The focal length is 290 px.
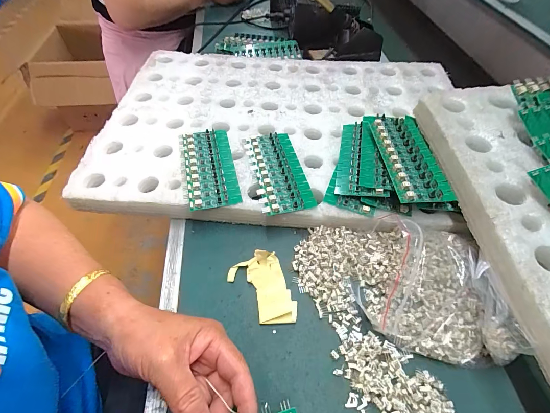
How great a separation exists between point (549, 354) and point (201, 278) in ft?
1.029

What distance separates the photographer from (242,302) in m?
0.312

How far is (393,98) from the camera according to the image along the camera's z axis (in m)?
0.489

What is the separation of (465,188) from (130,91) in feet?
1.652

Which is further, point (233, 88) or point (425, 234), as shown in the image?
point (233, 88)

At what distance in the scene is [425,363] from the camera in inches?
10.83

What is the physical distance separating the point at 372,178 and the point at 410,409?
230 mm

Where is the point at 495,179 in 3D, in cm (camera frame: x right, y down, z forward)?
(22.9, -2.8, 29.8)

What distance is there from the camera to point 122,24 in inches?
27.22

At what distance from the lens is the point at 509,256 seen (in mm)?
257

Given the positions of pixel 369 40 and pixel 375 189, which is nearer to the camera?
pixel 375 189

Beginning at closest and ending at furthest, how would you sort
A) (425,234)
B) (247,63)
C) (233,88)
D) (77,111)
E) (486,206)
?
(486,206), (425,234), (233,88), (247,63), (77,111)

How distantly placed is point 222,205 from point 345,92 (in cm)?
31.0

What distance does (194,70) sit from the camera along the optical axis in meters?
0.531

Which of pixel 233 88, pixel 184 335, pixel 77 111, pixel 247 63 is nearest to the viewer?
pixel 184 335

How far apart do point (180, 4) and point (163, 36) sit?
4.04 inches

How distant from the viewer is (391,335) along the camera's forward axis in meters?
0.287

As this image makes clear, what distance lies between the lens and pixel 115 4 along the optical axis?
66.2 centimetres

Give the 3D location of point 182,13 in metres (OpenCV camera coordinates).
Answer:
(-0.240, -0.501, 0.745)

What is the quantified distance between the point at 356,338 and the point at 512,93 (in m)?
0.362

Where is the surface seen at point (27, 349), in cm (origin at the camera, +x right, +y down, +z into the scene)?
(-19.2, 11.1, 22.4)

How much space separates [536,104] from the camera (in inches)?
13.12

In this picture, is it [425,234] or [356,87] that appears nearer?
[425,234]
